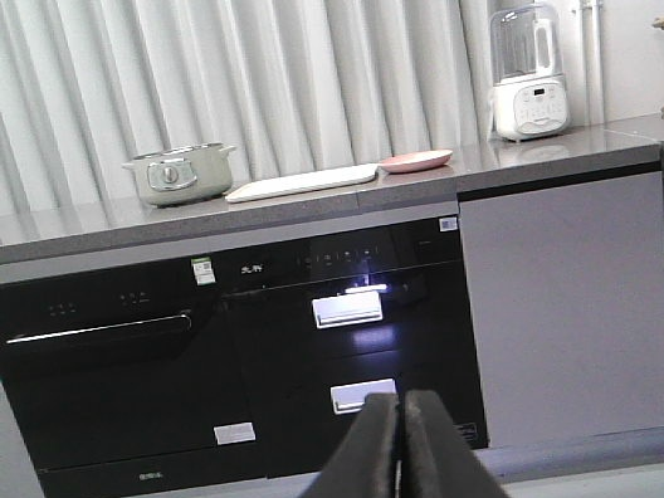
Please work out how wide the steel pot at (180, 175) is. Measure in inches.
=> I'd estimate 5.1 inches.
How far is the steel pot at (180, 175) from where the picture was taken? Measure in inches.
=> Approximately 63.2 inches.
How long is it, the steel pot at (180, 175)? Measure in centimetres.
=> I'd put the steel pot at (180, 175) at 24.3 centimetres.
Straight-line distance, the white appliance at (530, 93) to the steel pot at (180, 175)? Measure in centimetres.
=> Around 97.8 centimetres, point to point.
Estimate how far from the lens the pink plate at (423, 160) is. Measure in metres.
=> 1.551 metres from the camera.
